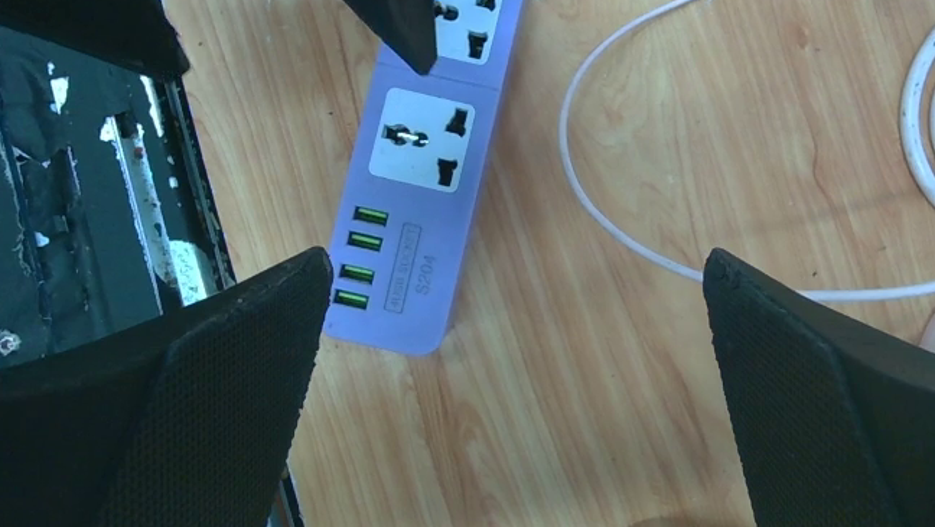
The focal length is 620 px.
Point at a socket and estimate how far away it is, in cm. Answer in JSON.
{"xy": [411, 194], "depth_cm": 23.0}
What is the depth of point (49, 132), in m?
0.256
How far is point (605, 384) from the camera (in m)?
0.258
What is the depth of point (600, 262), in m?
0.261
